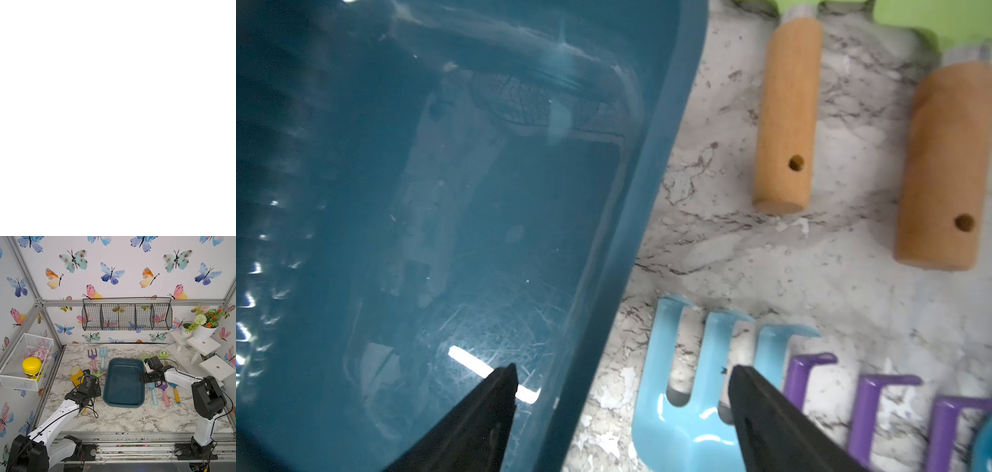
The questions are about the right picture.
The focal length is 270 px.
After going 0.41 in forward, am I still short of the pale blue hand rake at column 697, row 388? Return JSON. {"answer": true}
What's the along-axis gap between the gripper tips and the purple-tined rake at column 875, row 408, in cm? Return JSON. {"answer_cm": 1.5}
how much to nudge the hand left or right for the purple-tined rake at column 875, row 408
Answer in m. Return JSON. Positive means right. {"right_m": 0.120}
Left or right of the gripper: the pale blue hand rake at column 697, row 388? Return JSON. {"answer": "right"}
